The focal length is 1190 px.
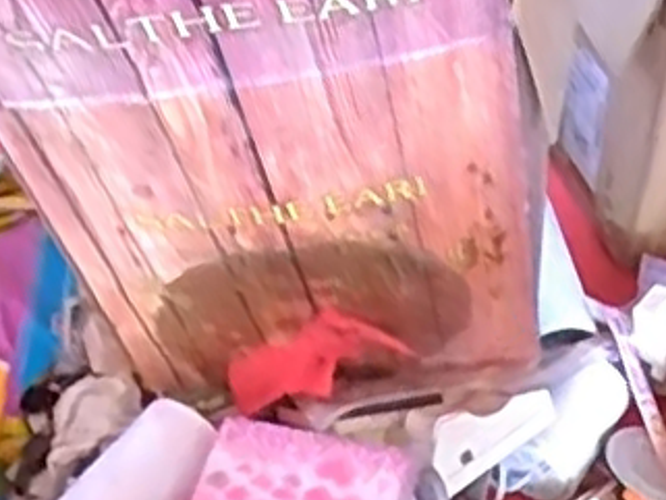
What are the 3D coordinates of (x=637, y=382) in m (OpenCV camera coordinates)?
(0.248, 0.109, 0.951)

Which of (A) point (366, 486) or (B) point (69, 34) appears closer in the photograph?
(B) point (69, 34)

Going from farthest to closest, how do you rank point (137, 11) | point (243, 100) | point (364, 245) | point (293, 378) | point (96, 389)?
point (96, 389)
point (293, 378)
point (364, 245)
point (243, 100)
point (137, 11)

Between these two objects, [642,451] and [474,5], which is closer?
[474,5]

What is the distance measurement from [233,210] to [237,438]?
19.3 cm

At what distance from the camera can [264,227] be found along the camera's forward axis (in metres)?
0.752

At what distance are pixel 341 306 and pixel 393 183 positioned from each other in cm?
13.6

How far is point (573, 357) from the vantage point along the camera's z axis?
3.042ft

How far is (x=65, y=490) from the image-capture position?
903 mm

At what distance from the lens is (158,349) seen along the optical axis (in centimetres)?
91.6

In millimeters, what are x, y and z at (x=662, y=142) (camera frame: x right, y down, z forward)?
(276, -91, 976)

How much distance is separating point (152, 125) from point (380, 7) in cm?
15.7

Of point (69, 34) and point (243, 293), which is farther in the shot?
point (243, 293)

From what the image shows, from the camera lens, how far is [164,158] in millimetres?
706

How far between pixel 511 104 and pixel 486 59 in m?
0.045

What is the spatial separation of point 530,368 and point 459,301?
118 millimetres

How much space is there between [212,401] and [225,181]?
0.289 meters

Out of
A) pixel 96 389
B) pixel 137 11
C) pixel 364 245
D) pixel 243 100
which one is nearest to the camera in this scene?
pixel 137 11

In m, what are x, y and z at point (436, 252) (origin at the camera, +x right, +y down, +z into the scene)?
(0.069, 0.001, 0.794)

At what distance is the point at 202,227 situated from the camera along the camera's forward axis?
2.436 feet

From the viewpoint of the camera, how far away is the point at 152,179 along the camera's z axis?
28.49 inches

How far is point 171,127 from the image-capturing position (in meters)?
0.681

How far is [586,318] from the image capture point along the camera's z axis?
1.008 meters
